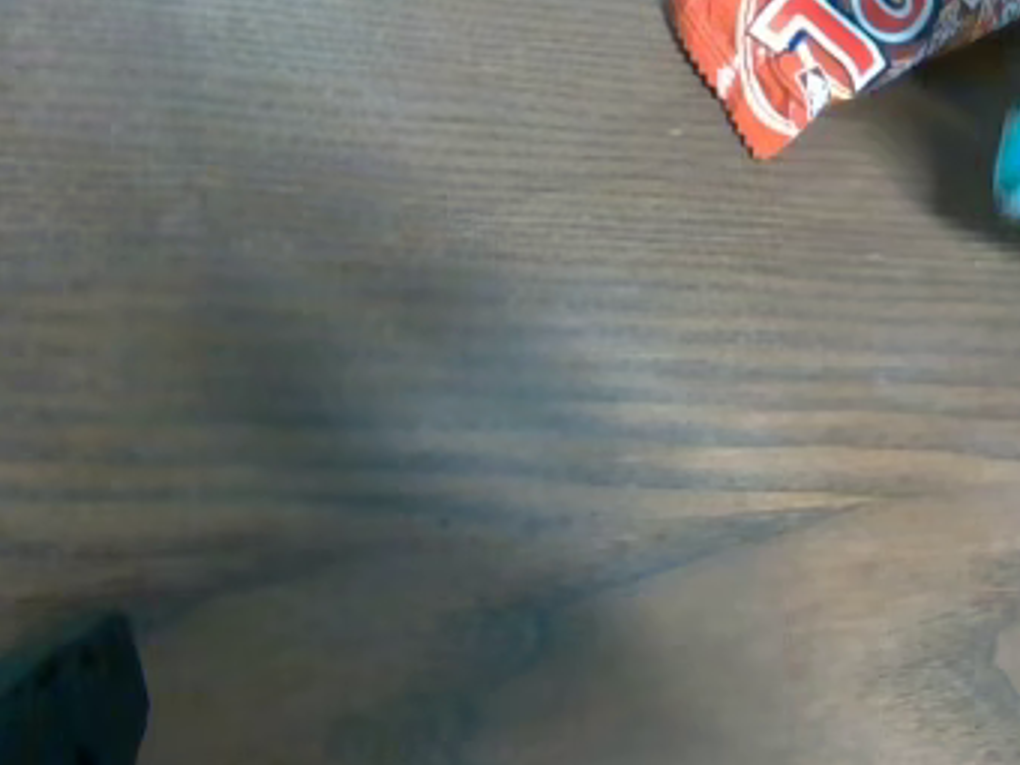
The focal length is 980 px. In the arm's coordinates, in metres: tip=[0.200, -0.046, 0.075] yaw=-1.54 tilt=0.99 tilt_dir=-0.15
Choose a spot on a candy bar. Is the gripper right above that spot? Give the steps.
Candy bar: pixel (814, 22)
Spot straight below the gripper: (458, 752)
Gap right in the picture ≈ 0.075 m
Gap up in the picture ≈ 0.173 m
Picture right, in the arm's axes = (cos(yaw), sin(yaw)) = (cos(-1.54), sin(-1.54)) = (0.031, -1.000)
Picture up, in the arm's axes = (-sin(yaw), cos(yaw)) = (1.000, 0.031)
Move = gap right × picture right + gap up × picture up = 0.075 × (0.031, -1.000) + 0.173 × (1.000, 0.031) = (0.175, -0.070) m
Target = tip + move = (0.200, -0.046) + (0.175, -0.070) = (0.375, -0.116) m
Distance to move = √(0.175² + (-0.070)²) = 0.188 m
Lined up (within 0.02 m)? 0.188 ≥ 0.02, so no
